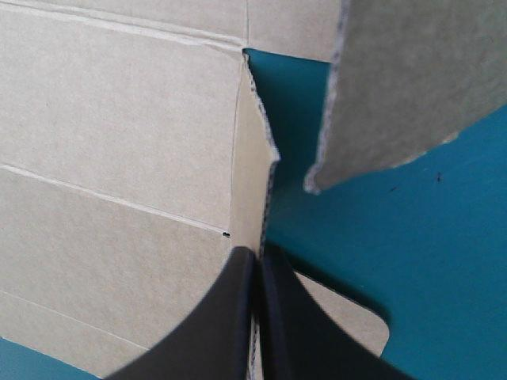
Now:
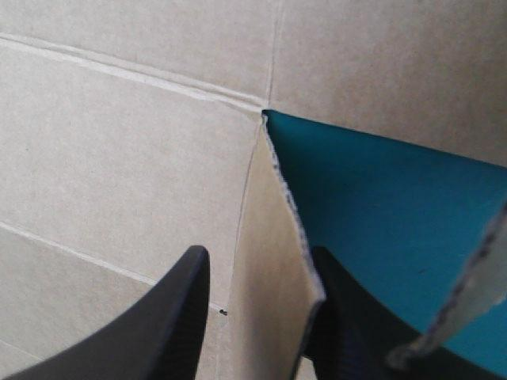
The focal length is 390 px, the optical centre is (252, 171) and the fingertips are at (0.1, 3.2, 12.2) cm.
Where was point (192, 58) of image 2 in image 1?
[179, 7]
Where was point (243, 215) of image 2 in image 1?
[235, 146]
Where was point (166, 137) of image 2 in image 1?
[164, 82]
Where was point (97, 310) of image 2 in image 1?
[116, 252]
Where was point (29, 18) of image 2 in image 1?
out of view
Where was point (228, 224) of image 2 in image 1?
[223, 155]
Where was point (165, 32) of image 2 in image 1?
out of view
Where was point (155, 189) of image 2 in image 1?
[159, 130]
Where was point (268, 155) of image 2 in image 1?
[248, 82]
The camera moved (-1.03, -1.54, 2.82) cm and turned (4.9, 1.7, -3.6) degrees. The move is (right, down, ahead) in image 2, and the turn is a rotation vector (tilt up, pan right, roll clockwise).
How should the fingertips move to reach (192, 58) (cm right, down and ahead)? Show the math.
In image 1: (179, 7)
Lens distortion: small, but the parallax is too slight for a reliable depth
Estimated depth ≈ 14.1 cm
Right of the camera = (x - centre x) × depth / focal length = (192 - 252) × 14.1 / 390 = -2.2 cm
Down from the camera = (y - centre y) × depth / focal length = (58 - 171) × 14.1 / 390 = -4.1 cm
Offset = (right, down, depth) - fingertips = (-2.2, -4.1, 14.1) - (0.1, 3.2, 12.2) = (-2.3, -7.3, 1.9) cm
Between the fingers? no
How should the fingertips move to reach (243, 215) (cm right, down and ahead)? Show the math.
In image 1: (235, 146)
Lens distortion: small
Without the rotation = (235, 146) rotated by (-4.9, -1.7, 3.6) degrees = (224, 178)
Disparity in y = 178 - 215 = -37 px
Pixels from centre = 178 - 171 = 7 px
Depth = (focal length × move down - pixels from centre × move ahead) / disparity = (390 × (-1.54) - 7 × 2.82) / (-37) = (-600.6 - 19.74) / (-37) = -620.34 / (-37) = 16.8 cm
Right of the camera = (x - centre x) × depth / focal length = (243 - 252) × 16.8 / 390 = -0.4 cm
Down from the camera = (y - centre y) × depth / focal length = (215 - 171) × 16.8 / 390 = 1.9 cm
Offset = (right, down, depth) - fingertips = (-0.4, 1.9, 16.8) - (0.1, 3.2, 12.2) = (-0.5, -1.3, 4.6) cm
Between the fingers? no
